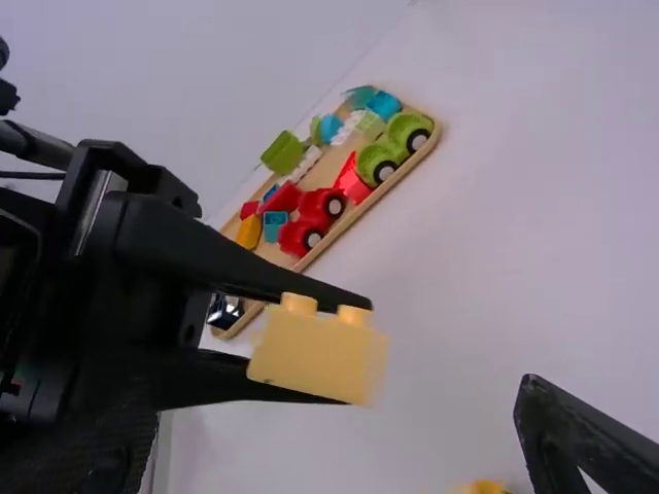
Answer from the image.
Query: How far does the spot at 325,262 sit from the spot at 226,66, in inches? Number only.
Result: 18.2
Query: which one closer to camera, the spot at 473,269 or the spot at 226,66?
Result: spot at 473,269
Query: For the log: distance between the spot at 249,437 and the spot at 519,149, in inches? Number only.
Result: 14.2
